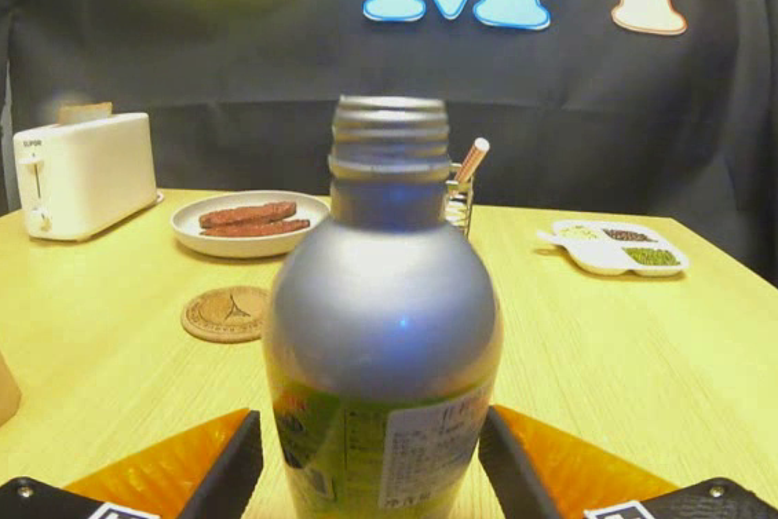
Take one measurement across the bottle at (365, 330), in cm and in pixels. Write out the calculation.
True size ~ 5.4 cm
Endpoints: (269, 313), (498, 355)
Size in pixels = sqrt((498 - 269)**2 + (355 - 313)**2) = 233 px
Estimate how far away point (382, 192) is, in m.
0.10
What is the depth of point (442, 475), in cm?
10.9
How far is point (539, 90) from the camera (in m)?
0.69
